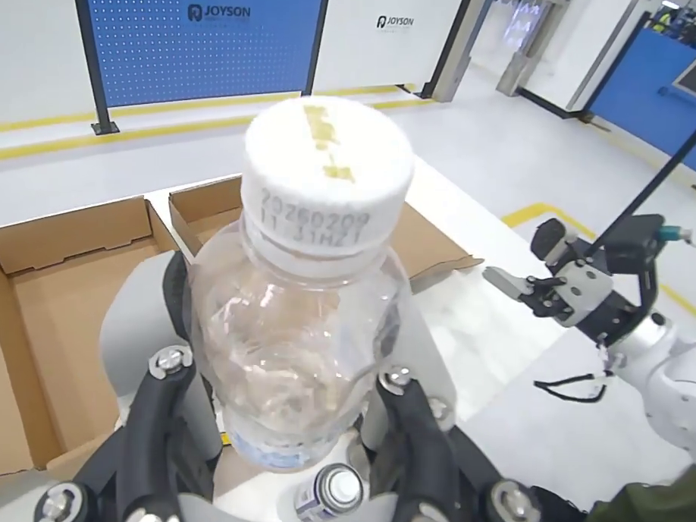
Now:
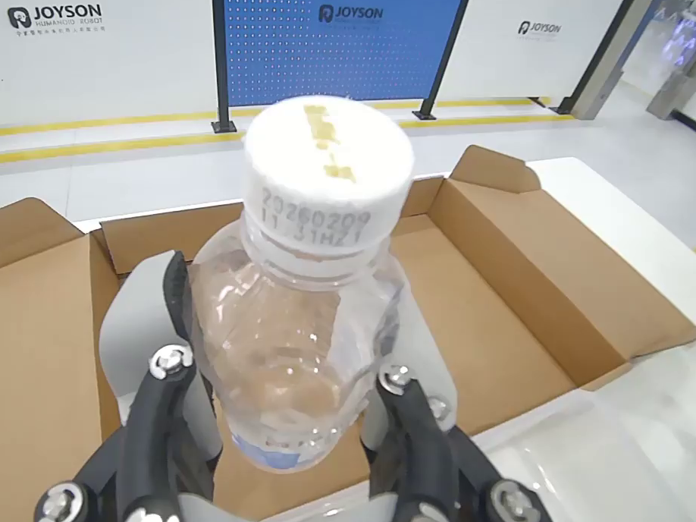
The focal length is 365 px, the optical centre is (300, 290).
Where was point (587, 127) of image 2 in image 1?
[446, 109]
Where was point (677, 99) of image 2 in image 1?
[520, 77]
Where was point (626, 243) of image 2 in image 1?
[429, 205]
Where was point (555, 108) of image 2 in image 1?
[418, 93]
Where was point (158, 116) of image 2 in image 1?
[31, 121]
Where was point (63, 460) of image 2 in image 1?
out of view
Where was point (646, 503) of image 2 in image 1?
hidden
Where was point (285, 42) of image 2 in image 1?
[157, 41]
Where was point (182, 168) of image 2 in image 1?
[64, 173]
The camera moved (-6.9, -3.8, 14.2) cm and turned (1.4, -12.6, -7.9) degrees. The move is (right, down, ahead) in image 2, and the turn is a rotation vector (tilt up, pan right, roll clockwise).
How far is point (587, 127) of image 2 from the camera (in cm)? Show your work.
Match in image 1: (446, 109)
Lens distortion: too large to triangulate
Depth by eye ~ 306.5 cm
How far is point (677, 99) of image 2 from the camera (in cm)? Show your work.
Match in image 1: (520, 77)
Lens distortion: too large to triangulate
Depth by eye ~ 331.2 cm
